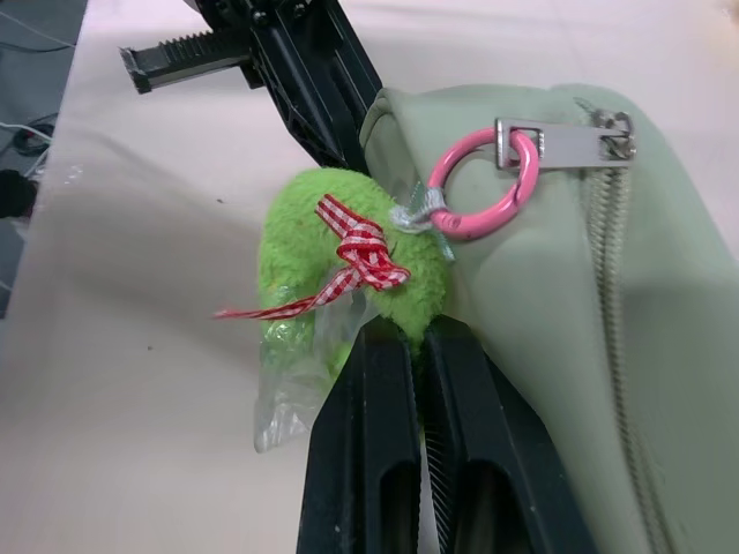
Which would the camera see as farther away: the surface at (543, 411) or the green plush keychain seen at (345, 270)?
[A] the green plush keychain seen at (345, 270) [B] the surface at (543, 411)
A

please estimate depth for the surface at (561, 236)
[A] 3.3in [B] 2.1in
A

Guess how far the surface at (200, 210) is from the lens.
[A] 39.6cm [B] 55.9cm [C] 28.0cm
C

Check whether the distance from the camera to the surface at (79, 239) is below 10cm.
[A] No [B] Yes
A

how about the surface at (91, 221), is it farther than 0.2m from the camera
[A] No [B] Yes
B

